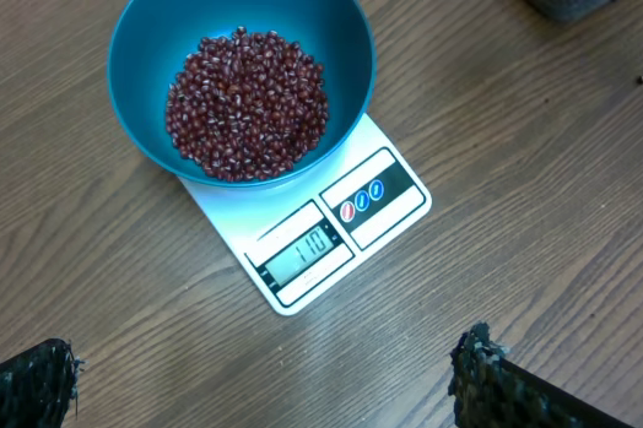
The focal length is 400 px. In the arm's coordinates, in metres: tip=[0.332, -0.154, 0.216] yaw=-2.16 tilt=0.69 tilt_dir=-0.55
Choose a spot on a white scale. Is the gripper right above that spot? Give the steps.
White scale: pixel (366, 195)
Where the gripper would land: (275, 330)
Offset right in the picture ≈ 0.070 m
Offset up in the picture ≈ 0.104 m
Picture right, in the arm's axes = (cos(yaw), sin(yaw)) = (cos(-2.16), sin(-2.16)) = (-0.556, -0.831)
Picture up, in the arm's axes = (-sin(yaw), cos(yaw)) = (0.831, -0.556)
Move = offset right × picture right + offset up × picture up = 0.070 × (-0.556, -0.831) + 0.104 × (0.831, -0.556) = (0.048, -0.116) m
New position = tip + move = (0.332, -0.154) + (0.048, -0.116) = (0.380, -0.270) m
Length of the move = √(0.048² + (-0.116)²) = 0.126 m
Lined up (within 0.02 m)? 0.126 ≥ 0.02, so no
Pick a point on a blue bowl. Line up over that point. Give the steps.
Blue bowl: pixel (139, 74)
Where the gripper would land: (275, 330)
Offset right in the picture ≈ -0.095 m
Offset up in the picture ≈ 0.174 m
Picture right, in the arm's axes = (cos(yaw), sin(yaw)) = (cos(-2.16), sin(-2.16)) = (-0.556, -0.831)
Picture up, in the arm's axes = (-sin(yaw), cos(yaw)) = (0.831, -0.556)
Move = offset right × picture right + offset up × picture up = -0.095 × (-0.556, -0.831) + 0.174 × (0.831, -0.556) = (0.197, -0.018) m
New position = tip + move = (0.332, -0.154) + (0.197, -0.018) = (0.529, -0.172) m
Length of the move = √(0.197² + (-0.018)²) = 0.198 m
Lined up already (within 0.02 m)? 0.198 ≥ 0.02, so no
